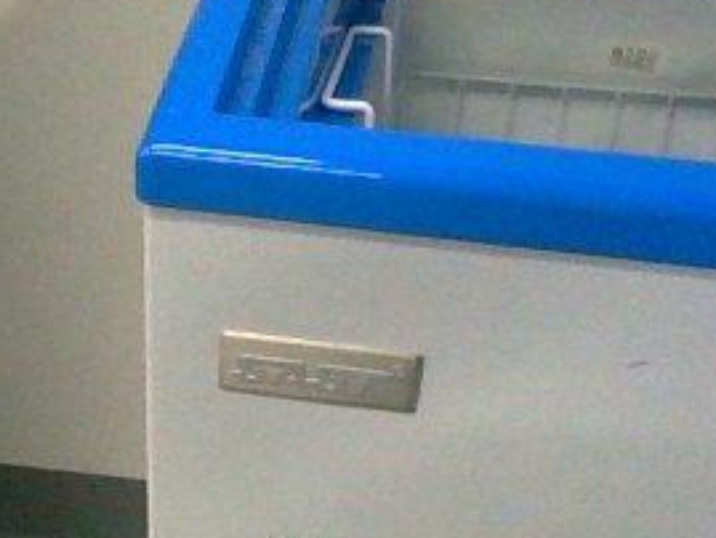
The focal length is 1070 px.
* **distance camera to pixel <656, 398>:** 14.3 inches
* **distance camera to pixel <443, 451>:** 14.9 inches
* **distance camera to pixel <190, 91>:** 14.3 inches
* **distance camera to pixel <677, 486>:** 14.9 inches
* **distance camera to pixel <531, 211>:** 13.2 inches
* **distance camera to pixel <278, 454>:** 15.1 inches
